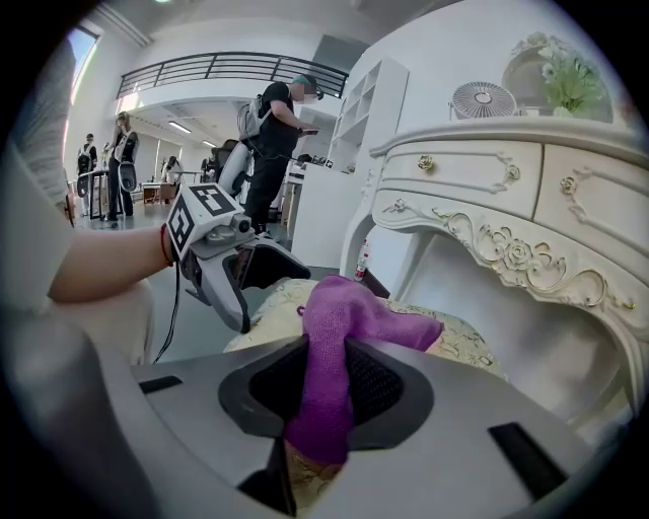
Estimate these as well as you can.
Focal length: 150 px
- estimated 3D distance, the surface at <424, 378> to the surface at <447, 196>: 297 millimetres
- proximity winner the surface at <294, 283> vs the surface at <395, 158>: the surface at <294, 283>
- extra depth of the surface at <386, 283> over the surface at <425, 304>: 300 millimetres
- the surface at <424, 378> observed depth: 47 millimetres
- 3D distance between the surface at <386, 283> and the surface at <395, 158>: 794 millimetres
- depth at the surface at <447, 196>: 221 millimetres
- the surface at <337, 141> observed depth: 1485 millimetres
